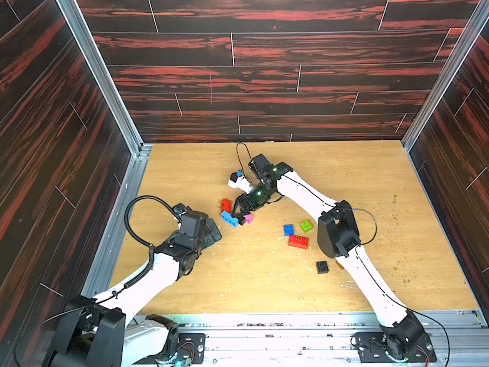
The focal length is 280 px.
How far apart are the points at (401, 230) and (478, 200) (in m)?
0.239
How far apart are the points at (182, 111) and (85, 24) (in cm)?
40.1
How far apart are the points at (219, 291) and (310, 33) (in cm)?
83.3
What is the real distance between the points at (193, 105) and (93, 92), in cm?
33.6
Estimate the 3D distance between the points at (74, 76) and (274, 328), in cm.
95.8
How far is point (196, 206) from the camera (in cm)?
103.4
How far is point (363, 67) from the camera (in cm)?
96.1
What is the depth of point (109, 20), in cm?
84.1
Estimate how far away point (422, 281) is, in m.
0.867
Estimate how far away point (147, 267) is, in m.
0.557
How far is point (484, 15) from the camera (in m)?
0.816
